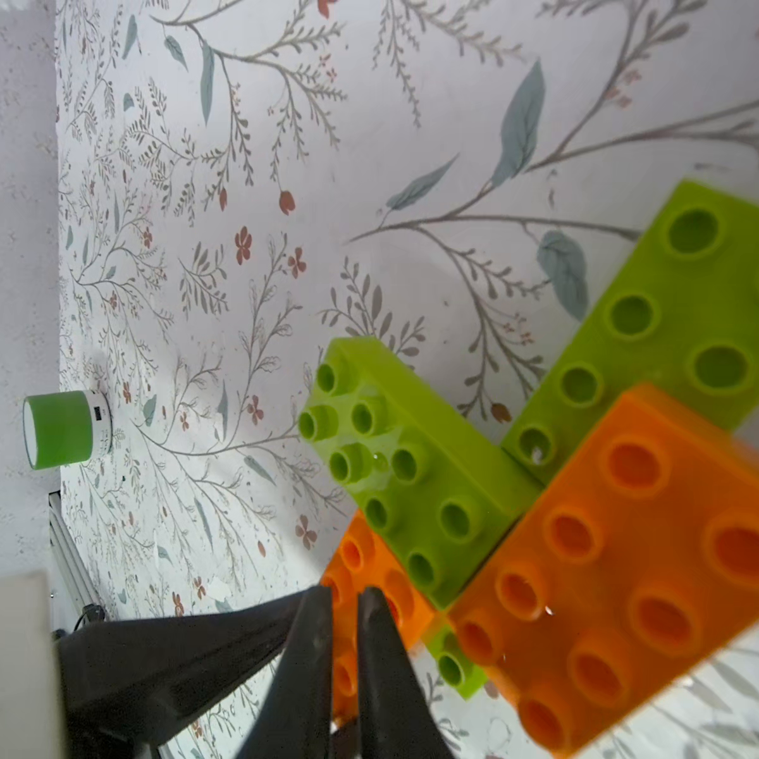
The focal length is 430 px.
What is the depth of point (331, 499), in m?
0.18
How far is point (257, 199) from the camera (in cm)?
20.8
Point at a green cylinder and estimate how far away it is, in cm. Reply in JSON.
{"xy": [60, 431], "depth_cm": 36.5}
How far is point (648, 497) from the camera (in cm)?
7.0
